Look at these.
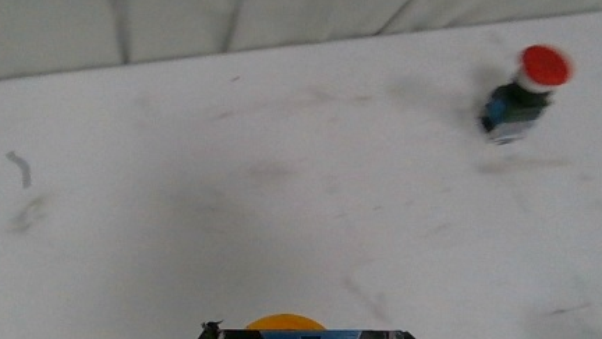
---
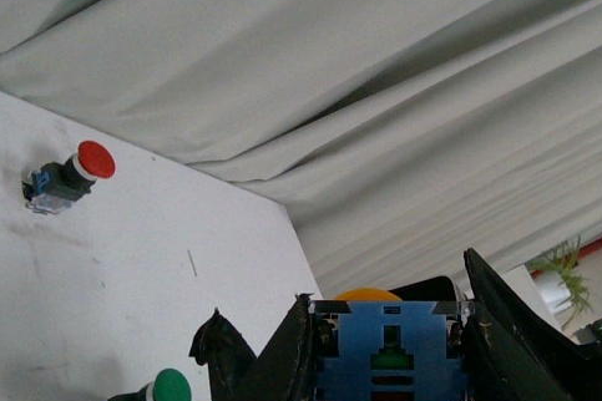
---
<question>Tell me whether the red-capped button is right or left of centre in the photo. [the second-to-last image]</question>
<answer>Right.</answer>
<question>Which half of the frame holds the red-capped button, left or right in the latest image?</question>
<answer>Left.</answer>
